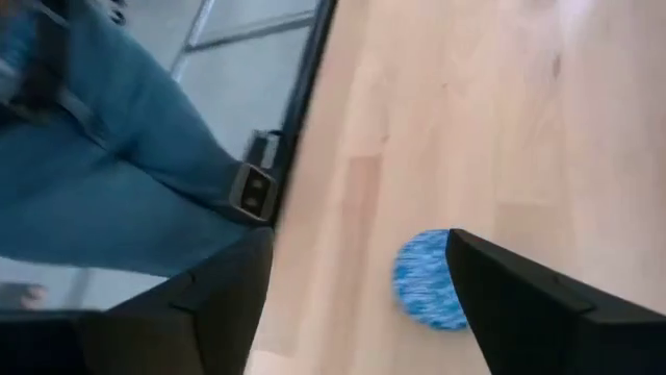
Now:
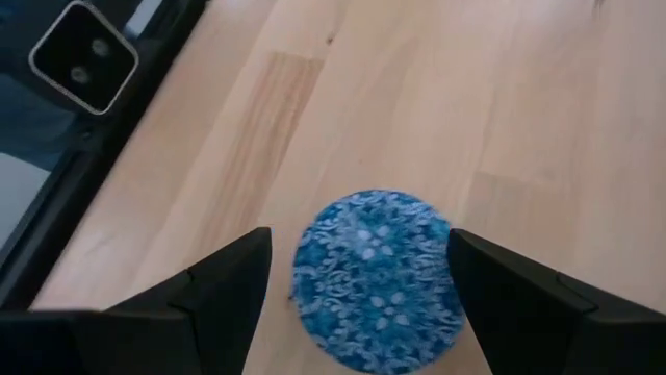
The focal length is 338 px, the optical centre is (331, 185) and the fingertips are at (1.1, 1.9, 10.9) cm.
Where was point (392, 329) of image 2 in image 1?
[453, 304]
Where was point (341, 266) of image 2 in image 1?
[418, 275]
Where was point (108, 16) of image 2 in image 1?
[256, 164]
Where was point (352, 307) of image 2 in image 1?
[429, 297]
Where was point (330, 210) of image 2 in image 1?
[406, 247]
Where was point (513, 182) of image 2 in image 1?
[521, 205]
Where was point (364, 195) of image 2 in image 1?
[424, 234]
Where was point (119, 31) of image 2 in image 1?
[263, 171]
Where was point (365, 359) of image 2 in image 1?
[443, 322]
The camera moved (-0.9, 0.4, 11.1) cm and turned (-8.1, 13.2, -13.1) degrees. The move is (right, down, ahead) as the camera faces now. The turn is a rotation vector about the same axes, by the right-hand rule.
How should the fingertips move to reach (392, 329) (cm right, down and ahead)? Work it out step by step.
Same point in image 1: (453, 304)
Lens distortion: small
With the camera's turn undone = (453, 304) rotated by (8.1, -13.2, 13.1) degrees = (346, 262)
Disparity in y = 262 − 329 = -67 px
Pixels from centre = 262 − 185 = 77 px
Depth = (focal length × move down − pixels from centre × move ahead) / disparity = (338 × 0.4 − 77 × 11.1) / (-67) = (135.2 − 854.7) / (-67) = -719.5 / (-67) = 10.7 cm
Right of the camera = (x − centre x) × depth / focal length = (392 − 331) × 10.7 / 338 = 1.9 cm
Down from the camera = (y − centre y) × depth / focal length = (329 − 185) × 10.7 / 338 = 4.6 cm
Offset = (right, down, depth) − fingertips = (1.9, 4.6, 10.7) − (1.1, 1.9, 10.9) = (0.8, 2.7, -0.2) cm
Would closing now pinch that exact spot? no
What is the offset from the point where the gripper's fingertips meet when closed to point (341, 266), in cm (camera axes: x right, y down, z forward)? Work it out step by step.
Same point in image 1: (418, 275)
Lens distortion: small
With the camera's turn undone = (418, 275) rotated by (8.1, -13.2, 13.1) degrees = (322, 232)
Disparity in y = 232 − 266 = -34 px
Pixels from centre = 232 − 185 = 47 px
Depth = (focal length × move down − pixels from centre × move ahead) / disparity = (338 × 0.4 − 47 × 11.1) / (-34) = (135.2 − 521.7) / (-34) = -386.5 / (-34) = 11.4 cm
Right of the camera = (x − centre x) × depth / focal length = (341 − 331) × 11.4 / 338 = 0.3 cm
Down from the camera = (y − centre y) × depth / focal length = (266 − 185) × 11.4 / 338 = 2.7 cm
Offset = (right, down, depth) − fingertips = (0.3, 2.7, 11.4) − (1.1, 1.9, 10.9) = (-0.8, 0.8, 0.5) cm
Would closing now pinch that exact spot? yes
